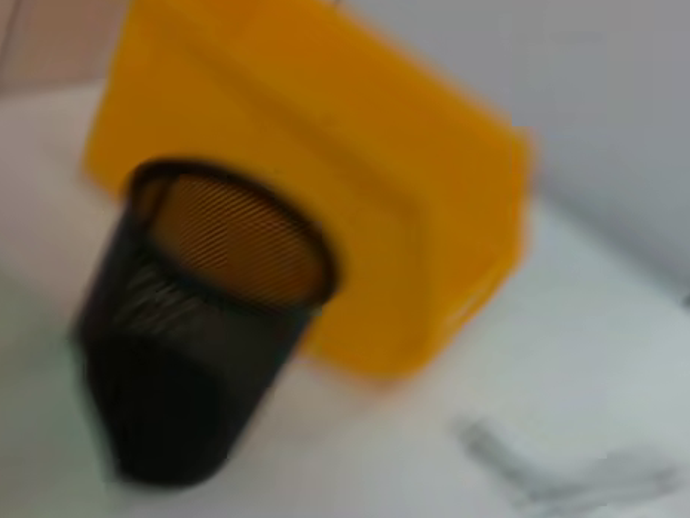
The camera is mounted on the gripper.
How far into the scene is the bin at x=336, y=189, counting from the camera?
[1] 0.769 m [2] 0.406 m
2
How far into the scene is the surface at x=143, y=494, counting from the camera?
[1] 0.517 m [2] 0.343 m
2
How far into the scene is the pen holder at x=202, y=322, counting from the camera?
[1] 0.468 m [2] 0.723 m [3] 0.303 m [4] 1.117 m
3
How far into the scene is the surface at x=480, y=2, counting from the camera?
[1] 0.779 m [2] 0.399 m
1
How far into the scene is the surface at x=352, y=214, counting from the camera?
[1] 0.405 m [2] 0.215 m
1
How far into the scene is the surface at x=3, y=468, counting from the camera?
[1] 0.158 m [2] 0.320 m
2
